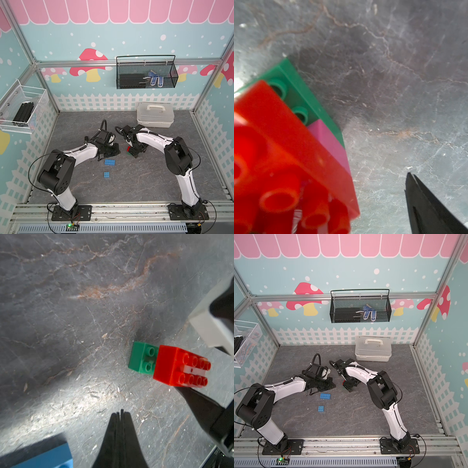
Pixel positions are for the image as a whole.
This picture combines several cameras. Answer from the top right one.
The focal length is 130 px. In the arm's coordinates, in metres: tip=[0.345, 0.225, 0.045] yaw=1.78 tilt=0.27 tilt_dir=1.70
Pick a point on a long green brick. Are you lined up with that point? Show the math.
Long green brick: at (300, 81)
Where the gripper would land: (351, 154)
Gap right in the image ≈ -0.031 m
Gap up in the image ≈ 0.069 m
Image right, in the arm's axes = (cos(yaw), sin(yaw)) = (cos(1.78), sin(1.78)) = (-0.208, 0.978)
Image up, in the arm's axes = (-sin(yaw), cos(yaw)) = (-0.978, -0.208)
Move = gap right · image right + gap up · image up = -0.031 · (-0.208, 0.978) + 0.069 · (-0.978, -0.208) = (-0.061, -0.045) m
Target = tip + move = (0.345, 0.225) + (-0.061, -0.045) = (0.284, 0.180) m
Distance to move = √((-0.061)² + (-0.045)²) = 0.076 m
Lined up (within 0.02 m)? 0.076 ≥ 0.02, so no
